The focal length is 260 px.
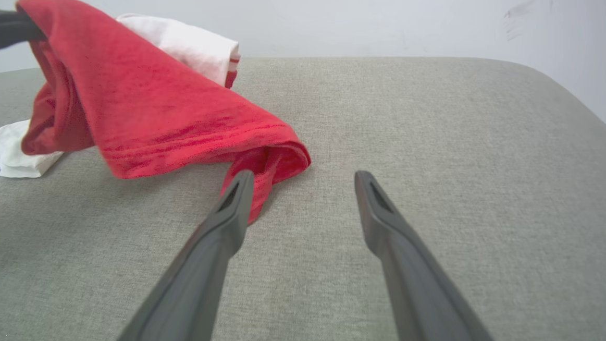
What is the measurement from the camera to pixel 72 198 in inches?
8.27

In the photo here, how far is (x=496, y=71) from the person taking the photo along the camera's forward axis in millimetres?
341

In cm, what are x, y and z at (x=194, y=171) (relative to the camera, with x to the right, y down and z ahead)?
(-9.5, 0.1, 22.2)

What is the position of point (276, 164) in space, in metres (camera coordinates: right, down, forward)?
(-0.020, -0.005, 0.197)

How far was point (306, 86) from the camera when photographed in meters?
0.31

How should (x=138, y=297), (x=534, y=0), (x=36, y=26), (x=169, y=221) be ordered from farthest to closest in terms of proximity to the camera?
(x=534, y=0), (x=169, y=221), (x=138, y=297), (x=36, y=26)

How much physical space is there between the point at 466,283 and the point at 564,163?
0.540ft

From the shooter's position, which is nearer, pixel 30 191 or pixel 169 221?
pixel 169 221

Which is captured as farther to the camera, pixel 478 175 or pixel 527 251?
pixel 478 175

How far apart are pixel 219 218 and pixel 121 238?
0.15 meters

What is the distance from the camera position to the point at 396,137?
0.797 ft

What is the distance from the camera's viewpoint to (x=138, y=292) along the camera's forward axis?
6.40 inches

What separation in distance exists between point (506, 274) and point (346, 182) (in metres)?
0.12

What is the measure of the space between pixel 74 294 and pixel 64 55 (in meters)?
0.15

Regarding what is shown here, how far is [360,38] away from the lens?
20.92 inches

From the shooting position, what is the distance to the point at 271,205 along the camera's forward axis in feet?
0.65

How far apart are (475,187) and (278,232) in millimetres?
160

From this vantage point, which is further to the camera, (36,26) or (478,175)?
(478,175)

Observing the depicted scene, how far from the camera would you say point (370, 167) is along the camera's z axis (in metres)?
0.22

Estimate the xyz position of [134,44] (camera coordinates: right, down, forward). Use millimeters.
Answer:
(-96, -72, 140)

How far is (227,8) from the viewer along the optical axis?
0.51 metres

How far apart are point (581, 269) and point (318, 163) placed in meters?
0.20

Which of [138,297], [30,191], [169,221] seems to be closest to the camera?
[138,297]
